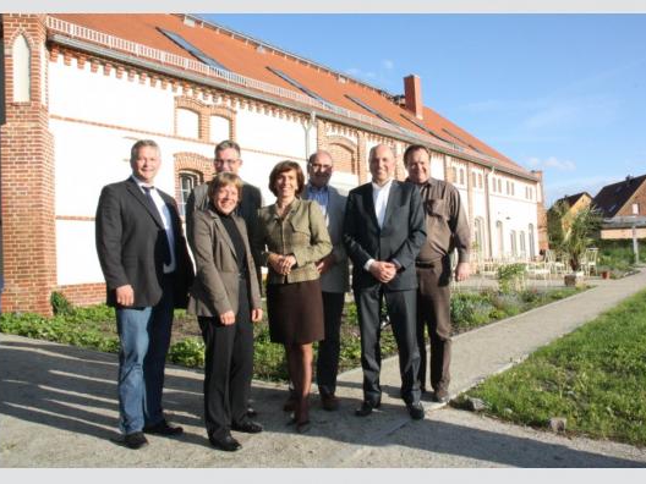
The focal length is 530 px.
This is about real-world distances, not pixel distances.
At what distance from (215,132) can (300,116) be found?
11.3 ft

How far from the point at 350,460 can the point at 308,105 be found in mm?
14480

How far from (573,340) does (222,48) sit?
17.3 m

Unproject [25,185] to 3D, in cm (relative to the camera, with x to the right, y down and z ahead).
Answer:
(-558, -107, 1011)

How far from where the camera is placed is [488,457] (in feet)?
10.7

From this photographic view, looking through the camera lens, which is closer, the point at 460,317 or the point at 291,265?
the point at 291,265

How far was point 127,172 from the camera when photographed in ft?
39.9

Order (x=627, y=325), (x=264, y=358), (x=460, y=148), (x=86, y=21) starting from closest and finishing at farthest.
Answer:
(x=264, y=358)
(x=627, y=325)
(x=86, y=21)
(x=460, y=148)

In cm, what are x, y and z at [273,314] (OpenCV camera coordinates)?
(-36, 53, 389)

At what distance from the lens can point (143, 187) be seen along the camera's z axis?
3.90 m

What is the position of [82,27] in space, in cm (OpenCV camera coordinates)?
(-509, -455, 1137)

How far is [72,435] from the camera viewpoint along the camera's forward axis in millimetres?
3874

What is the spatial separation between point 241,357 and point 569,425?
7.79 ft

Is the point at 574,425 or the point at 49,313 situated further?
the point at 49,313

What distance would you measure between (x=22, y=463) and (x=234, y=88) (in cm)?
1213

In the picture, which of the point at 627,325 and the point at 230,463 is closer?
the point at 230,463

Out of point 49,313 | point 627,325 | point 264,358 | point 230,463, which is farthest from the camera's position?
point 49,313

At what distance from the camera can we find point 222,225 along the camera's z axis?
3.64 metres

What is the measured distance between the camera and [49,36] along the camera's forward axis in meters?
10.7

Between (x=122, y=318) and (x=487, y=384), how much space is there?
3.09 metres

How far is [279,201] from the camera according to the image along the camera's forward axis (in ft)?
13.1

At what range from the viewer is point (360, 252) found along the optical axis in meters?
4.13

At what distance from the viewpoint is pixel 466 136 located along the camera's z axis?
113 ft
